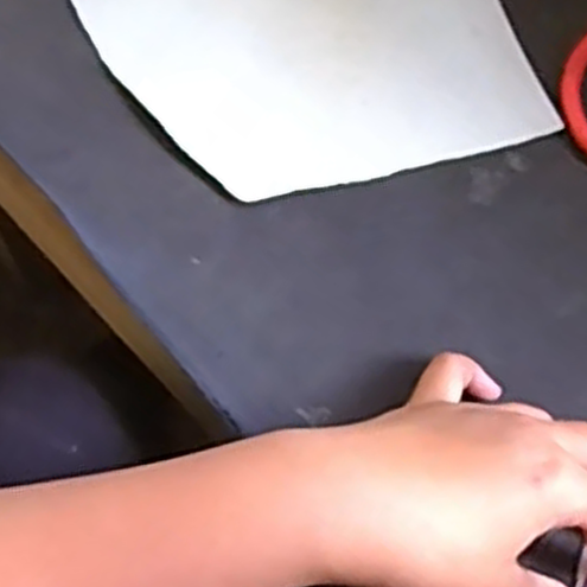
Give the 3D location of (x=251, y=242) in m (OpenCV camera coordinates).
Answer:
(-0.018, -0.023, 0.397)

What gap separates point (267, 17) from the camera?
1.458 feet

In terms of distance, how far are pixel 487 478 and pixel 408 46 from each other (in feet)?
0.75

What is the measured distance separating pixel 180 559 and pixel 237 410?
3.43 inches

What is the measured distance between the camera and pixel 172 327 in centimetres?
37.4

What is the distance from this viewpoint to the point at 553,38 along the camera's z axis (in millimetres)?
459

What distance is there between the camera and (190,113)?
41.6cm

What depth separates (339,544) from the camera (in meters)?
0.29

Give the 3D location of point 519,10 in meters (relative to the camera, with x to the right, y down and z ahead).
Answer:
(0.118, -0.147, 0.463)

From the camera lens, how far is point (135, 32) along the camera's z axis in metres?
0.43

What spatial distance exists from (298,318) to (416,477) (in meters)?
0.10

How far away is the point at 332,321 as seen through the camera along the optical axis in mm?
391

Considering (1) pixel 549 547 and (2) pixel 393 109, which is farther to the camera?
(2) pixel 393 109

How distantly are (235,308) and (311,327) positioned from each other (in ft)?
0.11

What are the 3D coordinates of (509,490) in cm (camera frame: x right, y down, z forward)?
(7.1, 6.4, 31.1)

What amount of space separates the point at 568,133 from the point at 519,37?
5.7 centimetres

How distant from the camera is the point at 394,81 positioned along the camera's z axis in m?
0.44

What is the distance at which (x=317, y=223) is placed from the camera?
1.335 feet

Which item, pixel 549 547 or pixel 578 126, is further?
pixel 578 126

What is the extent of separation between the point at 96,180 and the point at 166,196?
0.102ft

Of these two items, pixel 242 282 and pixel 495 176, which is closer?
pixel 242 282
